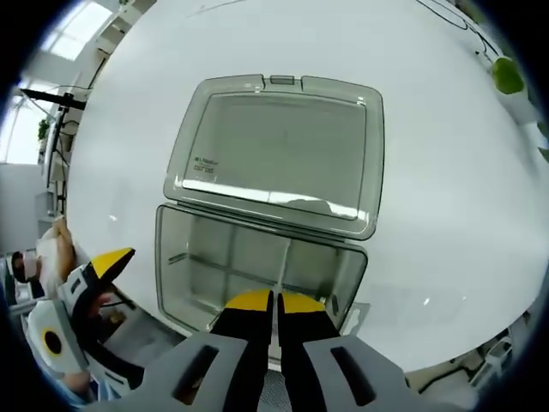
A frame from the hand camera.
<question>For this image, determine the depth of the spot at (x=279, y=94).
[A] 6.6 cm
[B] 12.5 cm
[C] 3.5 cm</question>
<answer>[B]</answer>
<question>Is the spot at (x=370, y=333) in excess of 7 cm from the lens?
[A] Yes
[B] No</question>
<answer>[A]</answer>
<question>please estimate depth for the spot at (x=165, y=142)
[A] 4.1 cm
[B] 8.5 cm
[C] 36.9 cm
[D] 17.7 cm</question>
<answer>[D]</answer>
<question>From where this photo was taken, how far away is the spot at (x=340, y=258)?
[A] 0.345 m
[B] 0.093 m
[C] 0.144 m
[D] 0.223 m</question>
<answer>[C]</answer>
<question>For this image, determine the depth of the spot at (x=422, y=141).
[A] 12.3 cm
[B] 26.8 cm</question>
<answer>[A]</answer>
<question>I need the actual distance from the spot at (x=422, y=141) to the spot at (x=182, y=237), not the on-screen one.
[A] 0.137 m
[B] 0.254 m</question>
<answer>[B]</answer>
